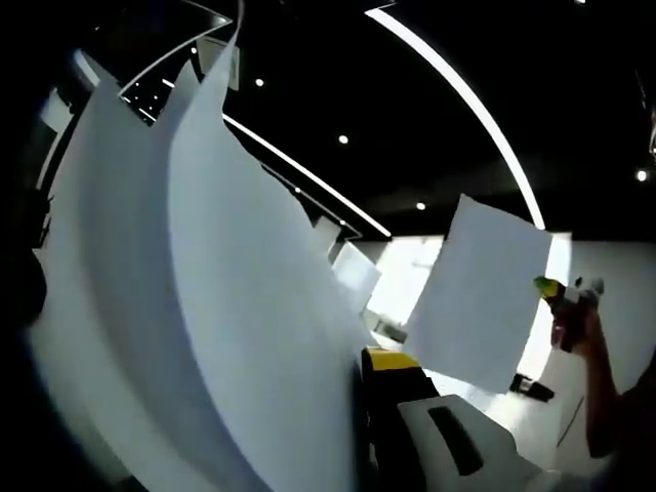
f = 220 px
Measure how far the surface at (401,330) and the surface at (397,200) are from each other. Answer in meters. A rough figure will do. 2.3
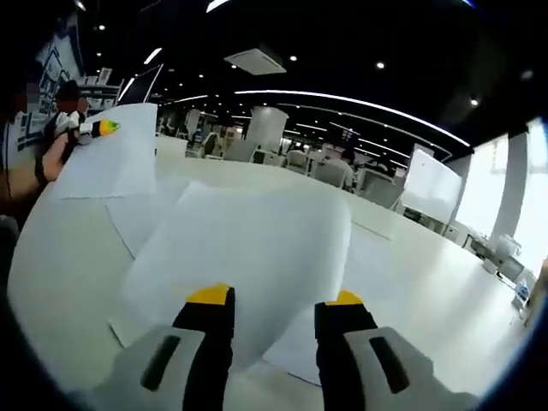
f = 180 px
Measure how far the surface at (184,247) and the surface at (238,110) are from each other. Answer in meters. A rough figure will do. 5.5
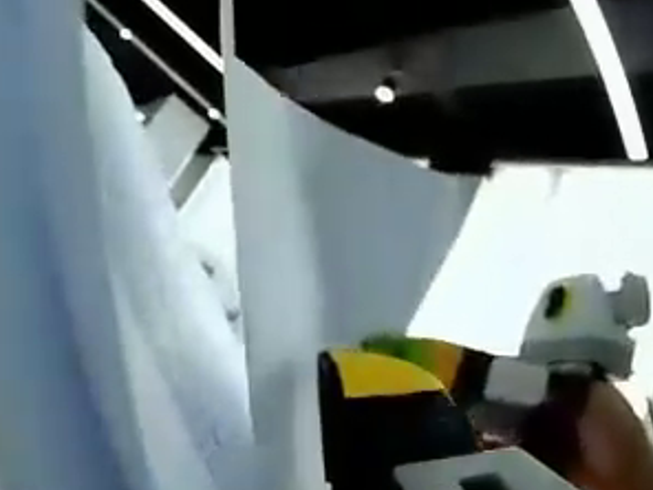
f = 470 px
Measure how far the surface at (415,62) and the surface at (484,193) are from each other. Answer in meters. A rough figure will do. 1.2
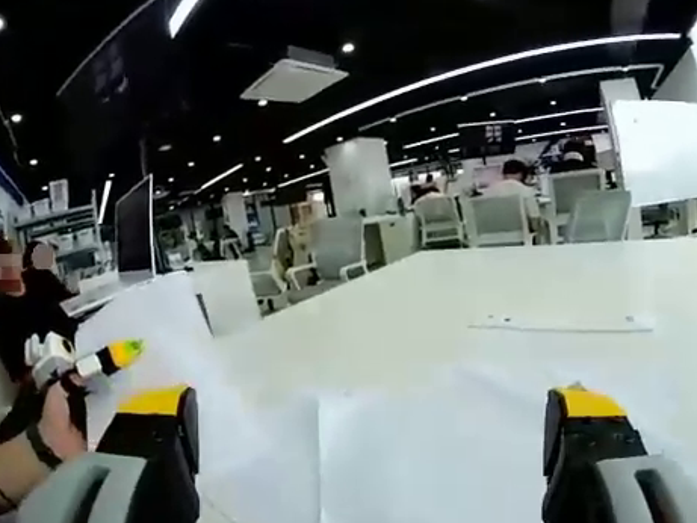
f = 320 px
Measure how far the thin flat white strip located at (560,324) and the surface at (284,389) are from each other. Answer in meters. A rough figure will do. 0.4
